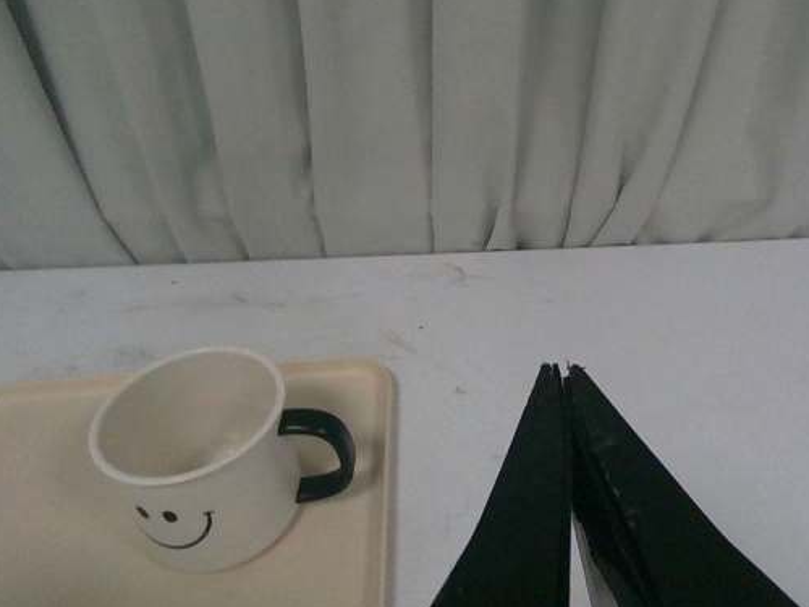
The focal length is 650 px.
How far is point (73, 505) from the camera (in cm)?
38.1
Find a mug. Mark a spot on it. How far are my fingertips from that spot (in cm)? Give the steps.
Where the fingertips would meet: at (533, 377), depth ≈ 10.0 cm
Mug: at (193, 450), depth ≈ 39.5 cm
Forward = object depth - fingertip depth = 39.5 - 10.0 = 29.5 cm
Right of the fingertips ≈ -18.7 cm
Down from the fingertips ≈ 11.2 cm
Straight-line distance = √(forward² + right² + down²) = √(29.5² + (-18.7)² + 11.2²) = 36.7 cm
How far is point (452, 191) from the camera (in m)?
0.550
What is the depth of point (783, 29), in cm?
49.1
